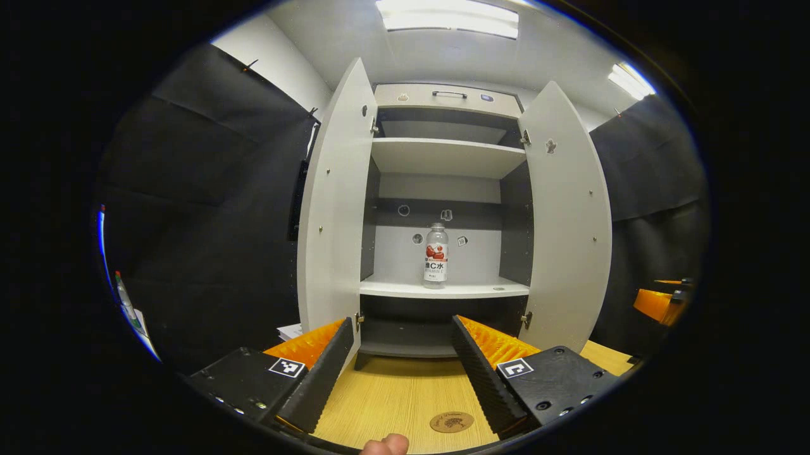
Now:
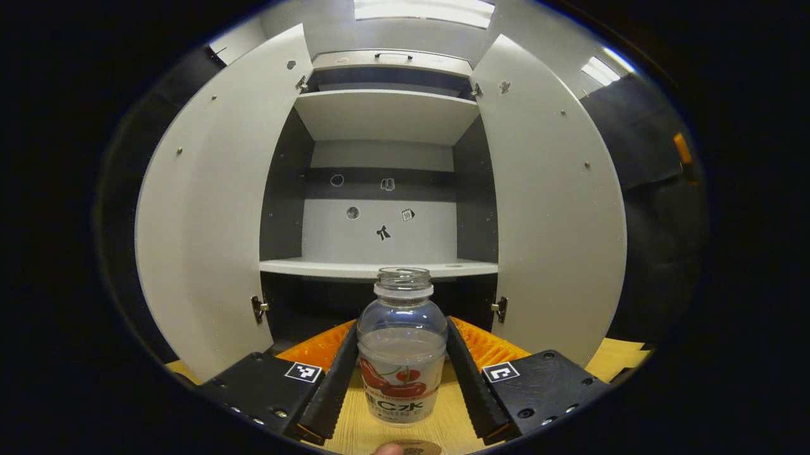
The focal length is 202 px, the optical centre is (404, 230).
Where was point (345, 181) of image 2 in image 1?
[410, 211]
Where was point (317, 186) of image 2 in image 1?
[386, 214]
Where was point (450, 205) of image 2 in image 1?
[496, 233]
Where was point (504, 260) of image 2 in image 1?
[534, 283]
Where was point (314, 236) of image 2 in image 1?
[384, 258]
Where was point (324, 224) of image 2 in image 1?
[393, 248]
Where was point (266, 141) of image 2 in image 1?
[358, 192]
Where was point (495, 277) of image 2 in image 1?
[526, 297]
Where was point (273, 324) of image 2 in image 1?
[360, 330]
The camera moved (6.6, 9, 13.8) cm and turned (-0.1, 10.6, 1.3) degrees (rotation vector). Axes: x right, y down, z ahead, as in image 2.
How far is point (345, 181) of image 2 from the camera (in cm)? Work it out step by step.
In image 1: (410, 211)
Lens distortion: too large to triangulate
Estimated depth ≈ 56.8 cm
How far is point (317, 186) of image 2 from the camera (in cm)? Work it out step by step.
In image 1: (386, 214)
Lens distortion: too large to triangulate
Estimated depth ≈ 55.5 cm
